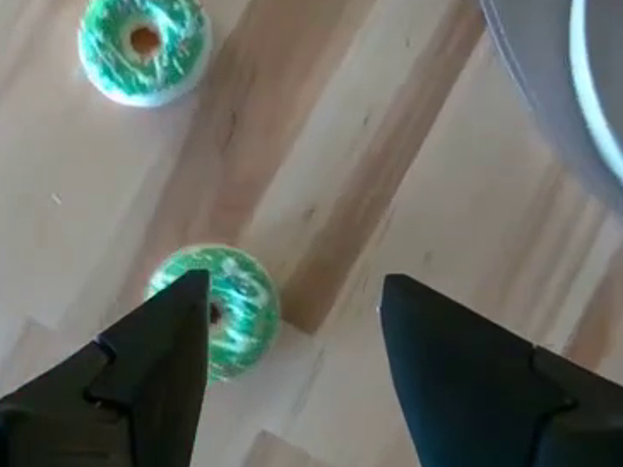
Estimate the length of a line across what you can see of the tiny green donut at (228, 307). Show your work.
Real size ~ 5.2 cm
Opposite edges: (178, 250), (261, 355)
Apparent size = sqrt((261 - 178)**2 + (355 - 250)**2) = 134 px
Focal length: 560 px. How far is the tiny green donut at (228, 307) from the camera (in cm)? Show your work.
Depth = focal length * real size / apparent size = 560 * 5.2 / 134 = 21.7 cm
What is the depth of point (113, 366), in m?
0.068
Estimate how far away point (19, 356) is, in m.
0.229
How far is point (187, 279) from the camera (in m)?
0.100
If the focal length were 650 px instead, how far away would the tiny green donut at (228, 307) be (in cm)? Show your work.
Depth = focal length * real size / apparent size = 650 * 5.2 / 134 = 25.2 cm
